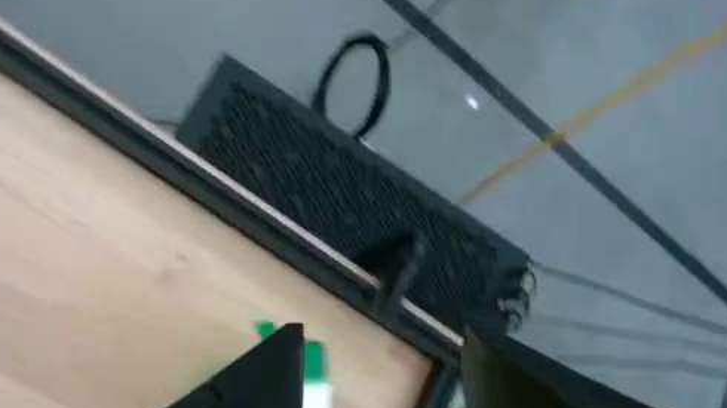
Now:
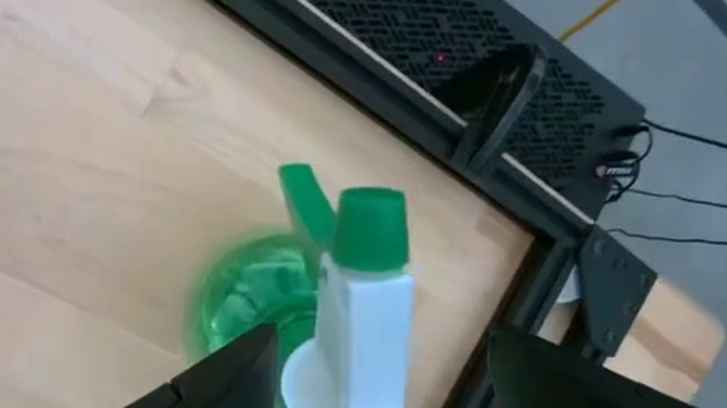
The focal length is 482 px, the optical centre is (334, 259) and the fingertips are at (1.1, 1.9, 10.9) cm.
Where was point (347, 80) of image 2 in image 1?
[289, 253]
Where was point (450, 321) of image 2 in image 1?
out of view
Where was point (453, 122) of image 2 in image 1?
[366, 283]
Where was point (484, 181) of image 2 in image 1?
[392, 323]
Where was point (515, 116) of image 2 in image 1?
[410, 277]
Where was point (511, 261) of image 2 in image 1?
[416, 379]
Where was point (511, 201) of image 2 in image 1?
[412, 336]
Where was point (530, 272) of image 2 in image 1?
[430, 387]
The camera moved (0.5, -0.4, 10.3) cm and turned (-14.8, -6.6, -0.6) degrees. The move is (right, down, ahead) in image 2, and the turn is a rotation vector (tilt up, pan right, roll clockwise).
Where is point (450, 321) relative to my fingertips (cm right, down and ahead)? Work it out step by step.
Same point in image 1: out of view, so can't triangulate
Estimated depth ≈ 28.2 cm
Right of the camera = (x - centre x) × depth / focal length = (450 - 334) × 28.2 / 482 = 6.8 cm
Down from the camera = (y - centre y) × depth / focal length = (321 - 259) × 28.2 / 482 = 3.6 cm
From the fingertips = (right, down, depth) - fingertips = (6.8, 3.6, 28.2) - (1.1, 1.9, 10.9) = (5.7, 1.7, 17.3) cm
Would closing now pinch that exact spot? no
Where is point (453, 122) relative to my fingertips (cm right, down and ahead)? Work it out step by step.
Same point in image 1: (366, 283)
Lens distortion: small
Corrected for the turn = (366, 283) rotated by (14.8, 6.6, 0.6) degrees = (424, 157)
Shift in y = 157 - 122 = 35 px
Pixels from centre = 157 - 259 = -102 px
Depth = (focal length × move down - pixels from centre × move ahead) / shift = (482 × (-0.4) - (-102) × 10.3) / 35 = (-192.8 - (-1050.6)) / 35 = 857.8 / 35 = 24.5 cm
Right of the camera = (x - centre x) × depth / focal length = (453 - 334) × 24.5 / 482 = 6.0 cm
Down from the camera = (y - centre y) × depth / focal length = (122 - 259) × 24.5 / 482 = -7.0 cm
From the fingertips = (right, down, depth) - fingertips = (6.0, -7.0, 24.5) - (1.1, 1.9, 10.9) = (4.9, -8.9, 13.6) cm
Would closing now pinch that exact spot? no
